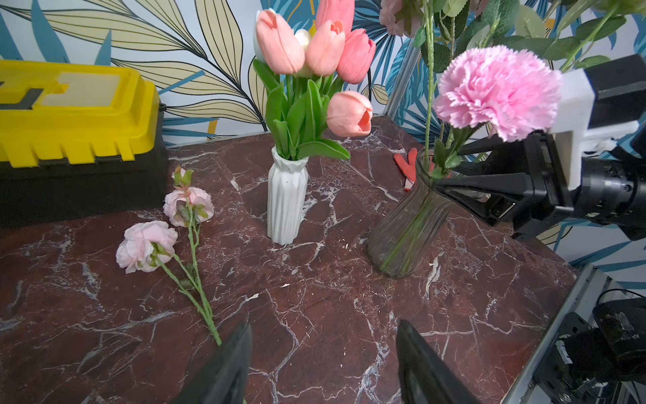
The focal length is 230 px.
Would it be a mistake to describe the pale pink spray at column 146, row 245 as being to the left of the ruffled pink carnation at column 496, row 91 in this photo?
no
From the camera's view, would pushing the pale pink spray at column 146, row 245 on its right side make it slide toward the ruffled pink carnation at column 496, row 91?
no
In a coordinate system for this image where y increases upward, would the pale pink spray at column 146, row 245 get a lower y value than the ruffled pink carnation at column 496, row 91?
yes
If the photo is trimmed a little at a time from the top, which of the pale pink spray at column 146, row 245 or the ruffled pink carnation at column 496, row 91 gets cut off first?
the ruffled pink carnation
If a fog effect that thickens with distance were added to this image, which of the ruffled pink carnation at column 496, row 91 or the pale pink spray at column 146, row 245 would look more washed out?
the pale pink spray
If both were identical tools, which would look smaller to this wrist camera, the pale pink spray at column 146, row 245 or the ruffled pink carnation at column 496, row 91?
the pale pink spray
